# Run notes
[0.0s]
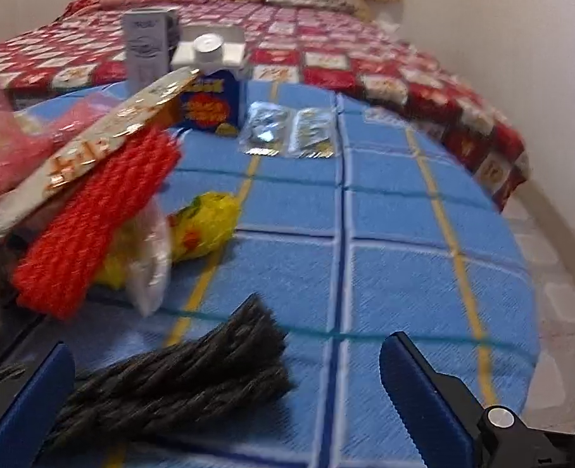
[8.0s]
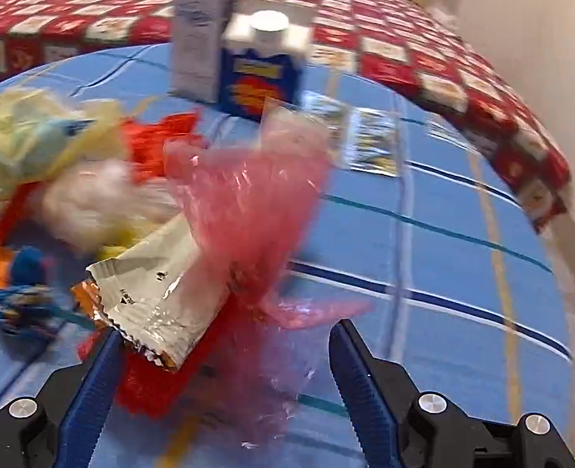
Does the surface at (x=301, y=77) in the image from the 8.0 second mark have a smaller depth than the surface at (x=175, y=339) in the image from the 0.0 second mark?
no
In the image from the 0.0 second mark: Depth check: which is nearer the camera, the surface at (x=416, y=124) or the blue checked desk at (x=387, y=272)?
blue checked desk at (x=387, y=272)
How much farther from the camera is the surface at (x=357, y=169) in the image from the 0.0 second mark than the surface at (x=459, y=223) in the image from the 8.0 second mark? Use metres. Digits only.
0.059
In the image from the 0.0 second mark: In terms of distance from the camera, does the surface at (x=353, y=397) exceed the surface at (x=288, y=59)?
no
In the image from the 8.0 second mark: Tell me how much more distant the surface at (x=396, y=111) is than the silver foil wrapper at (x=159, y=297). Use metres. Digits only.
0.270
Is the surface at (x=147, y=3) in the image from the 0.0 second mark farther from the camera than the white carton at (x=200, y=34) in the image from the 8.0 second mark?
yes
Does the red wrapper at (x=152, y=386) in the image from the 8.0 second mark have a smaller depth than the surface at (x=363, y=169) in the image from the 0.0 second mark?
yes
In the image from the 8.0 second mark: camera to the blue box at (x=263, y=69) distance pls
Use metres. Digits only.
0.323
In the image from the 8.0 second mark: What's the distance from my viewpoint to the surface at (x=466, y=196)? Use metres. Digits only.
0.312
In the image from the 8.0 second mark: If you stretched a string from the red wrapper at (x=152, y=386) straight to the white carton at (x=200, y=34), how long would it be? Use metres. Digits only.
0.310
